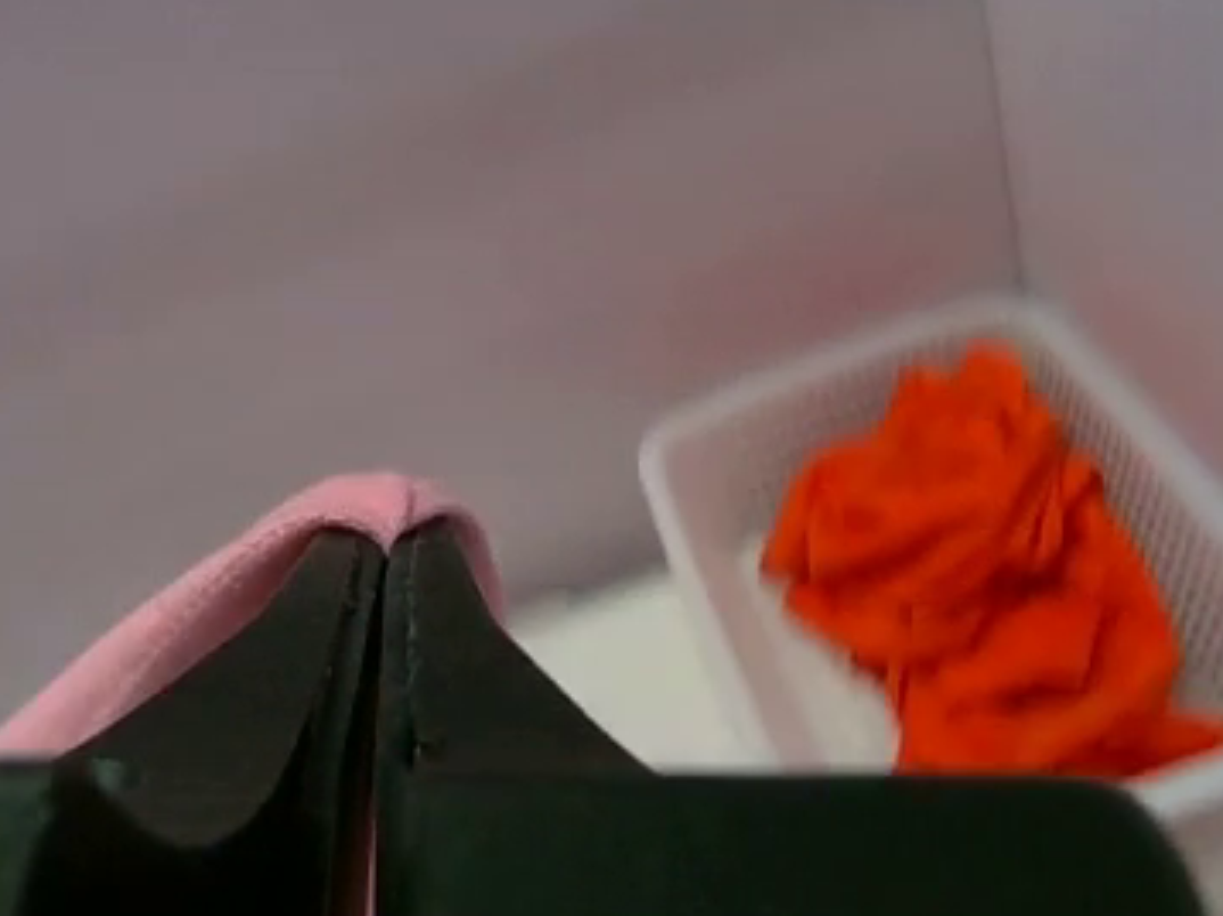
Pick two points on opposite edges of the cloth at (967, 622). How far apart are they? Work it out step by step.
Physical size ~ 15.3 cm
Edge pixels: (882, 679), (1115, 524)
Apparent size = sqrt((1115 - 882)**2 + (679 - 524)**2) = 280 px
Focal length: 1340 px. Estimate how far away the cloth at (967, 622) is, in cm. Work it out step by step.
Depth = focal length * physical size / apparent size = 1340 * 15.3 / 280 = 73.2 cm
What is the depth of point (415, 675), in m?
0.09
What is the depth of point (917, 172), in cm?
77.5
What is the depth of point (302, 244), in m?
0.74
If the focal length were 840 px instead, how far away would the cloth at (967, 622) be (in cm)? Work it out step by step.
Depth = focal length * physical size / apparent size = 840 * 15.3 / 280 = 45.9 cm
